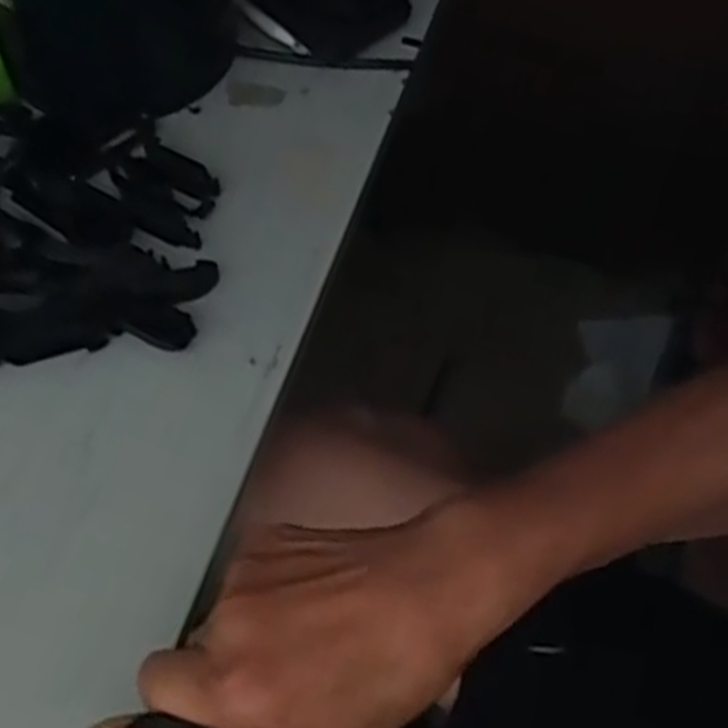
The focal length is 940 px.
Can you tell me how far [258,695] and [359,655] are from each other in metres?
0.035

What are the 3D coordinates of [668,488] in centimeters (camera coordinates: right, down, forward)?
(11.5, 4.6, 36.1)

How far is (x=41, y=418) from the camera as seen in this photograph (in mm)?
463

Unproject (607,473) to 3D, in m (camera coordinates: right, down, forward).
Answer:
(0.091, 0.040, 0.357)

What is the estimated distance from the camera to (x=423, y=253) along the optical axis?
1091 mm

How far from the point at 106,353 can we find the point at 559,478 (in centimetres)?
24.2

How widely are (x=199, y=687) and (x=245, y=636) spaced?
0.024 meters

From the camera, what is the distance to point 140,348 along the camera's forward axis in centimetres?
47.8

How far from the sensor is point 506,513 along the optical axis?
1.131 ft

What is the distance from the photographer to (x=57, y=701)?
0.404 meters

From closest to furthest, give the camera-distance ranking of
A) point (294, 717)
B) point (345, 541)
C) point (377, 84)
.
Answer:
point (294, 717) → point (345, 541) → point (377, 84)

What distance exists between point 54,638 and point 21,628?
15 mm

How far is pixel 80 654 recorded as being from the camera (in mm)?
416

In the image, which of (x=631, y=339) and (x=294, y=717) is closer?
(x=294, y=717)

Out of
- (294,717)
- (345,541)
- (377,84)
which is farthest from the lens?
(377,84)

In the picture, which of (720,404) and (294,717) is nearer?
(294,717)

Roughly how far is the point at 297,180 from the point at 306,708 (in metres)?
0.318

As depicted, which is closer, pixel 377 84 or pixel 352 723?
pixel 352 723

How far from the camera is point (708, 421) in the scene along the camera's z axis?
0.371m

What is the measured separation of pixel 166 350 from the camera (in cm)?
47.6

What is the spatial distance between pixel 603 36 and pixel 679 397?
0.498m

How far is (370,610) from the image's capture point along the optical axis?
32.1 cm

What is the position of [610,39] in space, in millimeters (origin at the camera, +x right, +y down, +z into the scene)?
(212, -279, 792)
